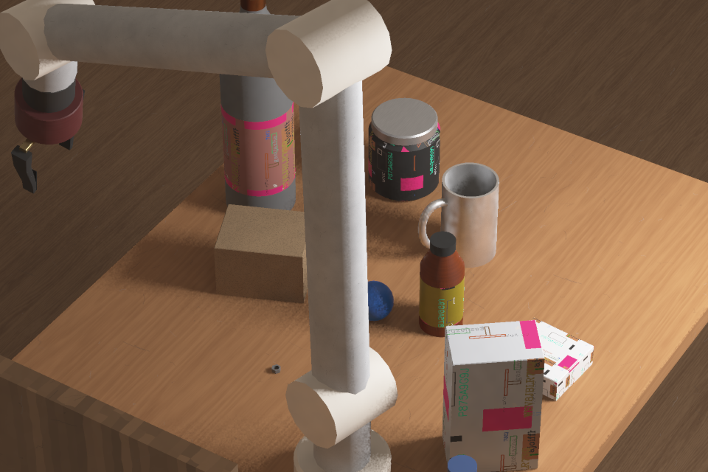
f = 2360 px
Along the viewing direction, how far away is the box seen at (493, 394), in centimeters? Leave out the unit.
252

Check whether the distance from the camera to the jar seen at (403, 150) exceeds 170cm. Yes or no?
Yes

Point (455, 191) is how far from the camera, in centimeters? Leave out the unit.
286

Taking 200cm as the threshold, is the bottle seen at (441, 285) beyond it from the camera? Yes or no?
Yes

Depth reading at point (278, 107), in centimeters? Leave out the unit.
283

How far away from the viewer does point (436, 157) sit, in centimeters? Leave out the unit.
293

